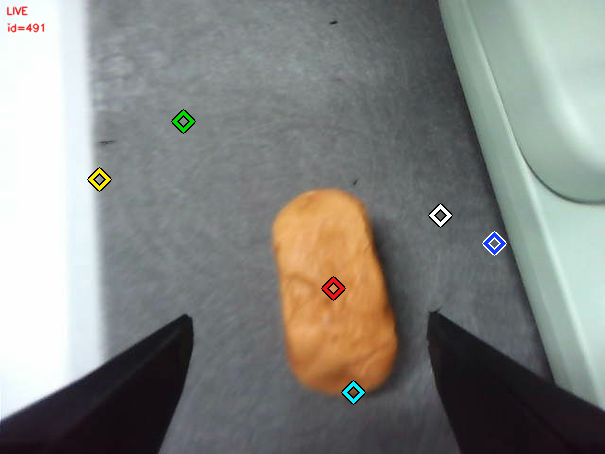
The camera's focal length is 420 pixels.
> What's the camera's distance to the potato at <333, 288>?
The camera is separated from the potato at <333, 288> by 0.185 metres.
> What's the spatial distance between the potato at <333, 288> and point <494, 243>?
The segment joining the potato at <333, 288> and point <494, 243> has a length of 0.109 metres.
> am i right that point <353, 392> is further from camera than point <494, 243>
No.
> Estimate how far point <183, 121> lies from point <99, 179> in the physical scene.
Point <99, 179> and point <183, 121> are 0.057 metres apart.
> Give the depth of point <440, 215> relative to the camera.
From the lens, point <440, 215> is about 0.242 metres away.
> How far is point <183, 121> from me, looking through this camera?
Point <183, 121> sits 0.251 metres from the camera.
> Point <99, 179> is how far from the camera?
Seen from the camera, point <99, 179> lies at a depth of 0.239 metres.
